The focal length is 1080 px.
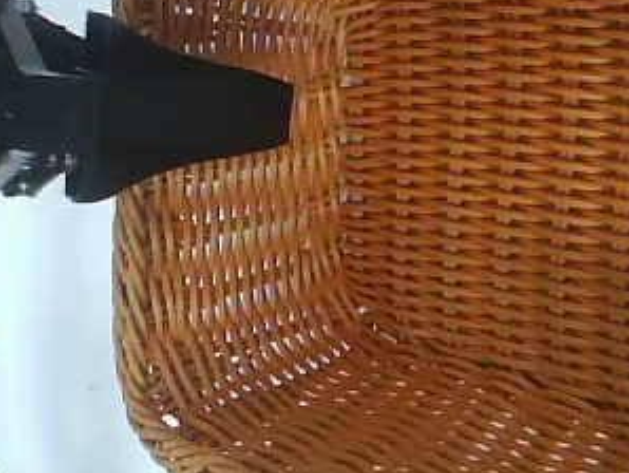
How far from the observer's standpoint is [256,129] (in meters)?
0.33

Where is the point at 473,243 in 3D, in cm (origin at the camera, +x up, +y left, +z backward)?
(-0.2, -5.2, -35.4)

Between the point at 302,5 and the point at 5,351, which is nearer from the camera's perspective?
the point at 302,5

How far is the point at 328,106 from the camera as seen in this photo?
38.7cm

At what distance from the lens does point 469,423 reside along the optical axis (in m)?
0.33

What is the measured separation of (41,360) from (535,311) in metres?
0.36

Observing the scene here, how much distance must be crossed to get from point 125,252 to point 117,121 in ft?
0.26

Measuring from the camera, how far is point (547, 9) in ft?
1.06

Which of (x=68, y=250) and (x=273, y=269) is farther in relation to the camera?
(x=68, y=250)

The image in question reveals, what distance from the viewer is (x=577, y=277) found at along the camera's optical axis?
32.4cm

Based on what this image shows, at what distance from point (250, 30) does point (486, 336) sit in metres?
0.13

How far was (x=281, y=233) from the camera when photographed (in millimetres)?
392

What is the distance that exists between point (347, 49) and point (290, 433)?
13.5cm

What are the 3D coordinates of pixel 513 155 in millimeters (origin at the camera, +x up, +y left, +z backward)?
(26, -63, -338)

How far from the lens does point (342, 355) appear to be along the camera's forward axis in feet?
1.28

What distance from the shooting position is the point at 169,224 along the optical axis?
368 millimetres

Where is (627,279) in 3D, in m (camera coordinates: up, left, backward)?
(-0.012, -0.090, -0.312)

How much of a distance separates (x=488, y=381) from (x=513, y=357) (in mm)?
11

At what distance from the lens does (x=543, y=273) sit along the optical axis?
33.5 cm

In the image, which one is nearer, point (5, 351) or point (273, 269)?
point (273, 269)

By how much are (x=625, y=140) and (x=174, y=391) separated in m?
0.17
